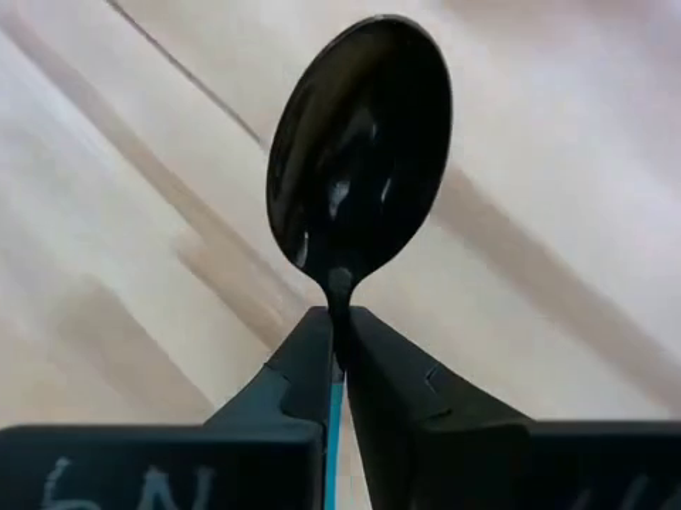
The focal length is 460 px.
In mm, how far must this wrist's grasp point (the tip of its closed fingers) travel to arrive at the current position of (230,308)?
84

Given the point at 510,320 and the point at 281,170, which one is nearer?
the point at 281,170

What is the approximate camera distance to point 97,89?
19.3cm

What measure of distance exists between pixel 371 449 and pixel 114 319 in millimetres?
141

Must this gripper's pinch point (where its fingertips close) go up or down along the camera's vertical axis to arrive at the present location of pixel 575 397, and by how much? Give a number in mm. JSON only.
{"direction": "down", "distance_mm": 32}

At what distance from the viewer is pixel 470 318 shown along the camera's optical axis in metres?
0.172

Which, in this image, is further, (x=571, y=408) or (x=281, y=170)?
(x=571, y=408)

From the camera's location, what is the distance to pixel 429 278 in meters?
0.175

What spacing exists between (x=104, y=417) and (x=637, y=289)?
207 millimetres

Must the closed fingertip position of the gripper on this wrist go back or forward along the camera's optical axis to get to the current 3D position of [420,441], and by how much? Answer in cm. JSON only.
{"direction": "back", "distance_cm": 4.8}

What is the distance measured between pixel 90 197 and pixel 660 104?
224mm

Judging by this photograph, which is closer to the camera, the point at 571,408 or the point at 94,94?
the point at 571,408

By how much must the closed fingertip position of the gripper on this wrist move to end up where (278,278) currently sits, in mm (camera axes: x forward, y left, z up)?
(70, 26, 8)

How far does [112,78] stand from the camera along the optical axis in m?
0.193

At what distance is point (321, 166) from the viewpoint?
0.350 ft

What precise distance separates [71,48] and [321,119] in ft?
0.529

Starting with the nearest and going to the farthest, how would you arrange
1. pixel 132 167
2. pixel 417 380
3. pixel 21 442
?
pixel 21 442
pixel 417 380
pixel 132 167

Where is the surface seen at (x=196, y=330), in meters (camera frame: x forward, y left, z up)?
(0.180, 0.058, -0.030)

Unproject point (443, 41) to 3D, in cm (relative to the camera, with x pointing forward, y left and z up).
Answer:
(18.2, -4.0, 8.3)

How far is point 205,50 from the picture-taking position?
191 millimetres

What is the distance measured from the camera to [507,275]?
6.79 inches

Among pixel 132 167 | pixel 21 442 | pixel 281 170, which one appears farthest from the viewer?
pixel 132 167

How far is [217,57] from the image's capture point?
0.190 metres

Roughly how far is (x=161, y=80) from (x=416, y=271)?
0.134 meters

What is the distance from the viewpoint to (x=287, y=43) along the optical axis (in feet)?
0.616

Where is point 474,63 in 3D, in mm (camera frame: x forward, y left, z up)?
(180, -51, 74)

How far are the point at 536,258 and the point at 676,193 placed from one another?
5.2 centimetres
